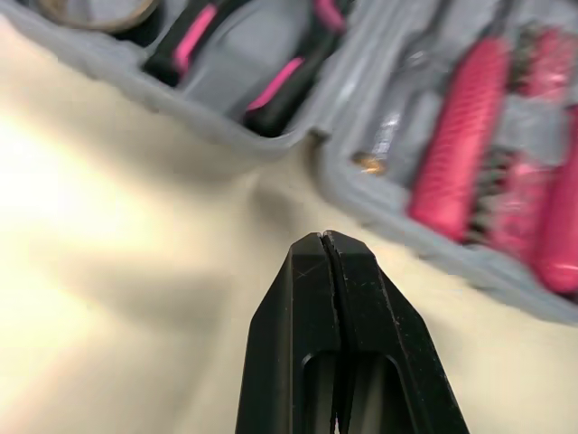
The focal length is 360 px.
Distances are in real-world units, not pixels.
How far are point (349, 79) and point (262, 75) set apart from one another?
3.4 centimetres

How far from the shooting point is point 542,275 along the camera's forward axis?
0.424 feet

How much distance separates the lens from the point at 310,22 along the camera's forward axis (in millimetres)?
146

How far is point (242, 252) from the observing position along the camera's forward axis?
0.401 ft

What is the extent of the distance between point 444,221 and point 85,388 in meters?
0.13

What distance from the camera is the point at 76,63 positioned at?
0.405 ft

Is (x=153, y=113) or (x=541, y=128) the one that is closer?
(x=153, y=113)

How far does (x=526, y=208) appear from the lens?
0.14 metres

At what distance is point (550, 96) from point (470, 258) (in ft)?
0.32

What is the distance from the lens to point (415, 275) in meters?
0.14

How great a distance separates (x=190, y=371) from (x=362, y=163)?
0.09 metres

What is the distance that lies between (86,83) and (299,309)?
0.384 feet

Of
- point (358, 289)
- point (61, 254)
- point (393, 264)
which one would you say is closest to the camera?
point (358, 289)

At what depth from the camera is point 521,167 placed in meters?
0.15

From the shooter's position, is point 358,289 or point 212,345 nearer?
point 358,289

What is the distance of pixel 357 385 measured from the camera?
2.32 inches

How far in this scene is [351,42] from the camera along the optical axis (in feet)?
0.47

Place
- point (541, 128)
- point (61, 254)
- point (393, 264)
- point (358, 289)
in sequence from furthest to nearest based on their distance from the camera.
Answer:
1. point (541, 128)
2. point (393, 264)
3. point (61, 254)
4. point (358, 289)

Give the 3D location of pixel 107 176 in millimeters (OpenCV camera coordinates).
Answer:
(-62, -14, 120)

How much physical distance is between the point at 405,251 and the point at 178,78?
0.10 meters

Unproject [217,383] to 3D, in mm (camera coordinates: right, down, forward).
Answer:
(-23, 52, 110)

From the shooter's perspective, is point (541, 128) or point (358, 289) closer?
point (358, 289)

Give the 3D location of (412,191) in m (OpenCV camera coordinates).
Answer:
(0.045, -0.010, 0.132)
